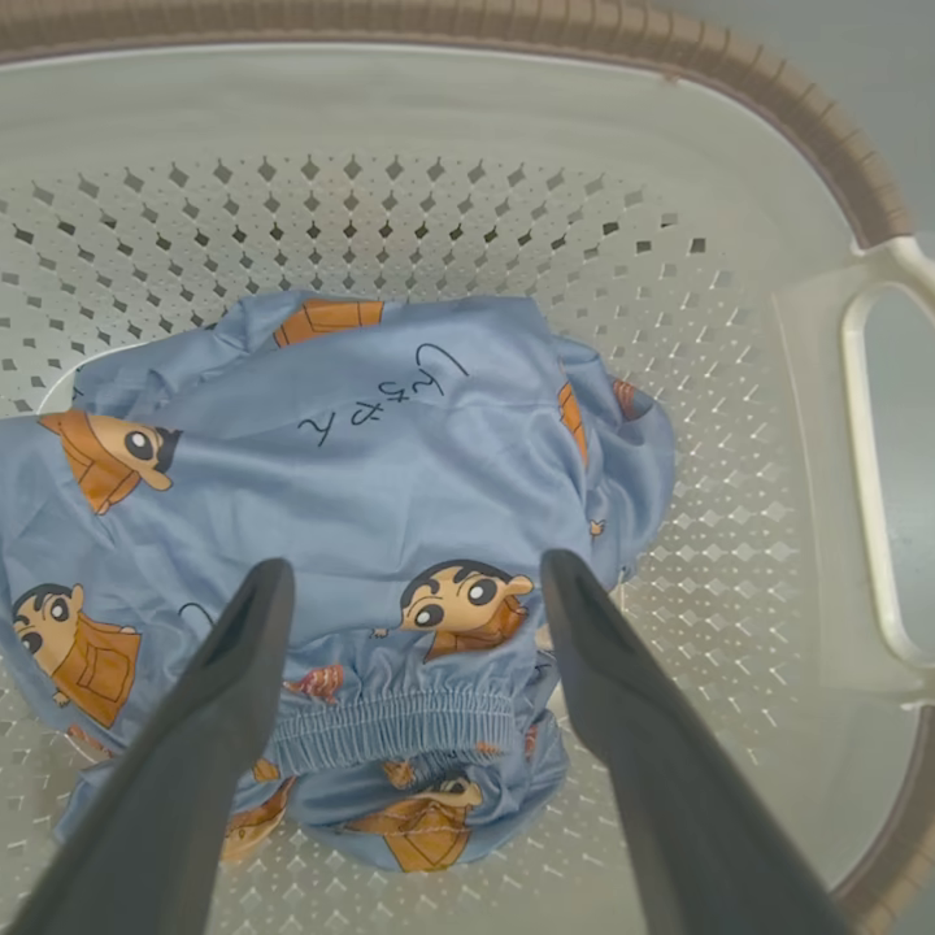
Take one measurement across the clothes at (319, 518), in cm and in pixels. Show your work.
Real size ≈ 17.1 cm
Endpoints: (309, 834), (327, 296)
Size in pixels = √((327 − 309)² + (834 − 296)²) = 538 px
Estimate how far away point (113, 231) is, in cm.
18.4
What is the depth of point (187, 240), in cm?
19.5
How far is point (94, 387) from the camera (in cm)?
21.1
